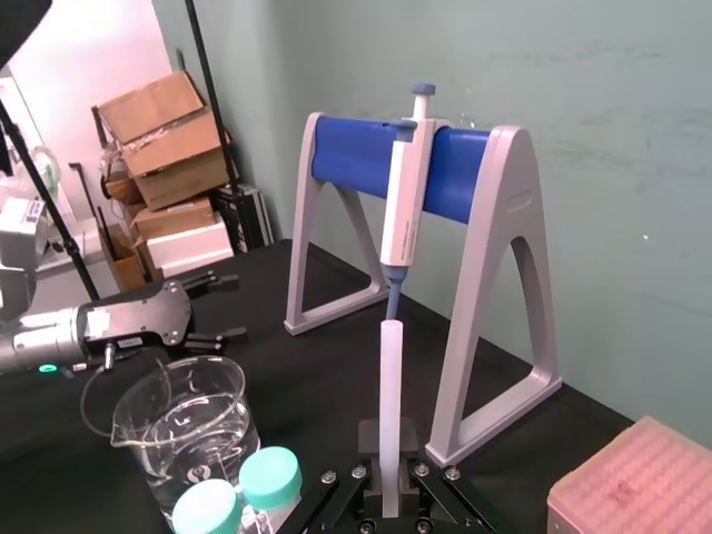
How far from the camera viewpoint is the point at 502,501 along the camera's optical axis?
0.341 meters

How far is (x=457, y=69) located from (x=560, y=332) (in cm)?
49.4

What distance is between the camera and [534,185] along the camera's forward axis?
31.8 centimetres

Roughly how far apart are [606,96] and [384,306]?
408 millimetres

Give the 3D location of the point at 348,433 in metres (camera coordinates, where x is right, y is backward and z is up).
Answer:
(-0.011, -0.421, -0.153)

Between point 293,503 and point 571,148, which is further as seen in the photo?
point 571,148

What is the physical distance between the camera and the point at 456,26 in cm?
73.3

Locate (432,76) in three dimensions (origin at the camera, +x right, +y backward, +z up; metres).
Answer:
(0.135, -0.816, 0.371)

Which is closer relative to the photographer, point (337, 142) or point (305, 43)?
point (337, 142)

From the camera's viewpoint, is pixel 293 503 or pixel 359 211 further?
pixel 359 211

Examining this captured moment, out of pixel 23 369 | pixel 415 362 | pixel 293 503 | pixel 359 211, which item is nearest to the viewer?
pixel 293 503

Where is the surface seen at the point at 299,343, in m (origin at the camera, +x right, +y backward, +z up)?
(-0.078, -0.565, -0.089)

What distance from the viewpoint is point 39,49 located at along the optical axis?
6.424ft

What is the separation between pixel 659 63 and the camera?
51.5 cm

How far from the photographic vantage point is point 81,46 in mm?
2038

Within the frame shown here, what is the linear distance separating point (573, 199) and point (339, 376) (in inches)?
17.56

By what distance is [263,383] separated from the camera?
502 mm

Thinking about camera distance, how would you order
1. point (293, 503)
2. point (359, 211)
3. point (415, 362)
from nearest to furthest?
point (293, 503) < point (415, 362) < point (359, 211)

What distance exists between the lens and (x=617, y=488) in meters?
0.285

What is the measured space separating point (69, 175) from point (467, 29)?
7.168 ft

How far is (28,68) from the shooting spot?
6.426 feet

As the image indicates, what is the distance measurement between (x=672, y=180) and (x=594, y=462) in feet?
1.350

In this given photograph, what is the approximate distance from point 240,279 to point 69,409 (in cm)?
32.0
